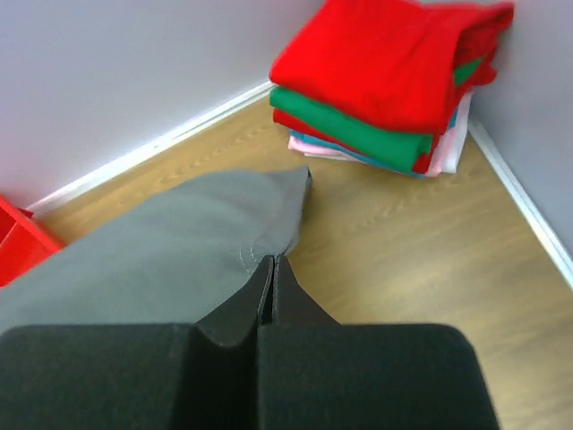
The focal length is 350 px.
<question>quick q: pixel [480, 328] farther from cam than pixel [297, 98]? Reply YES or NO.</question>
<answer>NO</answer>
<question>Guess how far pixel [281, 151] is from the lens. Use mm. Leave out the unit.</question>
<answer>596</answer>
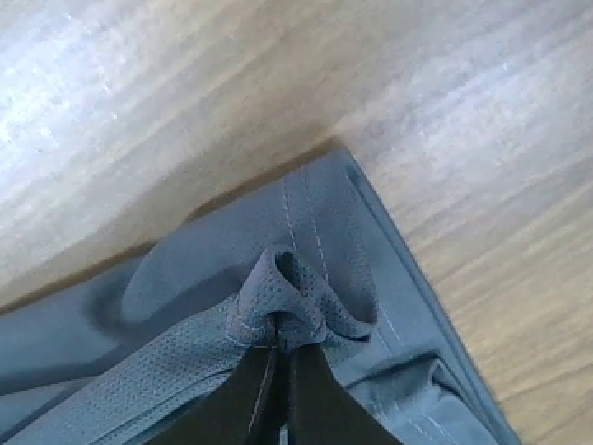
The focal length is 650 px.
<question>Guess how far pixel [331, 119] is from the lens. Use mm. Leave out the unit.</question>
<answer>198</answer>
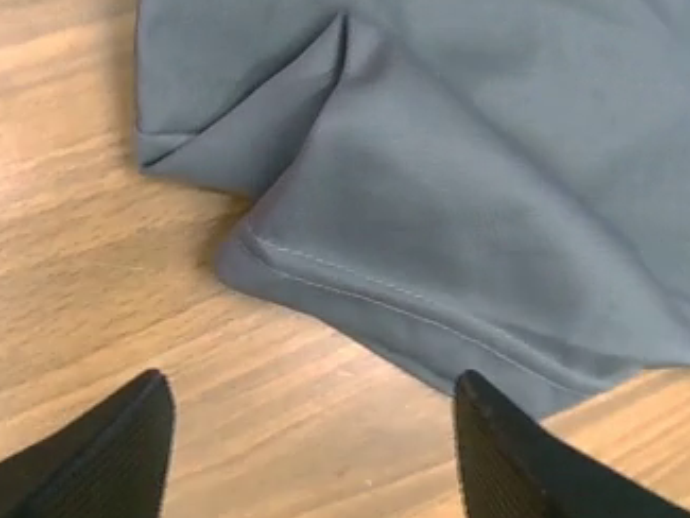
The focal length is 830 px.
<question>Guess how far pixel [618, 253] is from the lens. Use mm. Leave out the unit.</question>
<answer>233</answer>
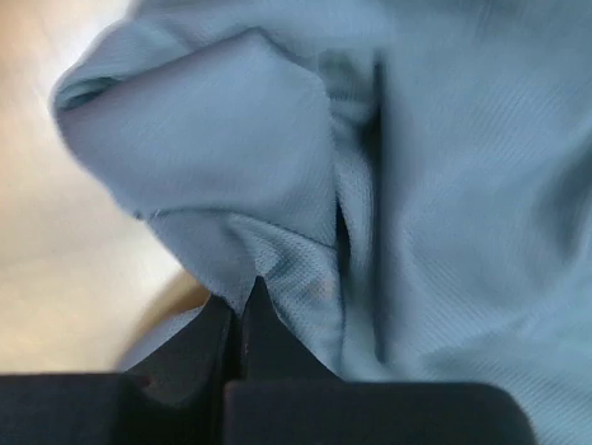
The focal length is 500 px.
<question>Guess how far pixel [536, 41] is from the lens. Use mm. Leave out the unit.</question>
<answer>135</answer>
